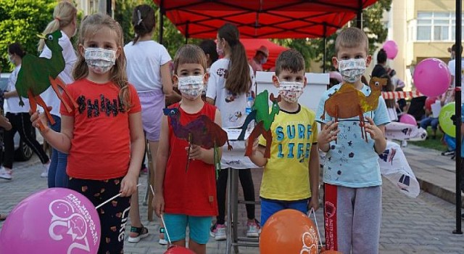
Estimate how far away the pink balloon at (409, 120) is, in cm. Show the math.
Edge pixels: (399, 119), (417, 122)
Real size: about 38.9 cm
Size in the image = sqrt((417 - 399)^2 + (122 - 119)^2) = 18 px
Focal length: about 510 px
Depth = focal length * real size / size in the image = 510 * 38.9 / 18 = 1102.2 cm
